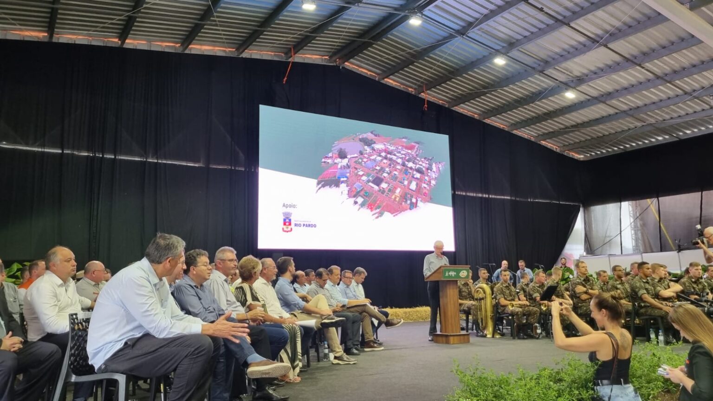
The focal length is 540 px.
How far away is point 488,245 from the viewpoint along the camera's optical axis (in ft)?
42.1

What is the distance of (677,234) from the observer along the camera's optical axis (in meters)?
14.0

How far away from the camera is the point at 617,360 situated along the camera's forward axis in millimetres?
2666

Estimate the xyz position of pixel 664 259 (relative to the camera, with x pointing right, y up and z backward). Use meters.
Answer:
(6.63, -1.27, -11.58)

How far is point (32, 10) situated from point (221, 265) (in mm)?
5818

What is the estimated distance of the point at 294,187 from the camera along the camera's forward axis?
31.4 ft

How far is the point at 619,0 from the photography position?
26.5 ft

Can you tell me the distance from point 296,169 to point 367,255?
2480mm

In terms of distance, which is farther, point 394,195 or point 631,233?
point 631,233

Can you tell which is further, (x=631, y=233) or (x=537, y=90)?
(x=631, y=233)

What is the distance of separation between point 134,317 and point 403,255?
9.21 m

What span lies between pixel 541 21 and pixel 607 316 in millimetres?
7500

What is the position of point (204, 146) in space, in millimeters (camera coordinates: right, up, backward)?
(-2628, 935, -9305)

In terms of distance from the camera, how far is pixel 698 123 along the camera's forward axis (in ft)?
42.7

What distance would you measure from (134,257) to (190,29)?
149 inches

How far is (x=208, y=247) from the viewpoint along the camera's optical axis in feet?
29.7

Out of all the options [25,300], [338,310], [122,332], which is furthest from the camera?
[338,310]

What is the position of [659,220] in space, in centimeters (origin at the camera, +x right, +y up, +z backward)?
(808, -54, -1436)

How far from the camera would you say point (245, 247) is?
9281mm

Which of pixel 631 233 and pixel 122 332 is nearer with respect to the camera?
pixel 122 332

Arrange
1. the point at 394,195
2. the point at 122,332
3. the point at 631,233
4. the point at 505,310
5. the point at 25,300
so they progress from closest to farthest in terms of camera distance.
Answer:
the point at 122,332
the point at 25,300
the point at 505,310
the point at 394,195
the point at 631,233

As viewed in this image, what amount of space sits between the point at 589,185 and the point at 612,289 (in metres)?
9.24

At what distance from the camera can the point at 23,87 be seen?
7.80m
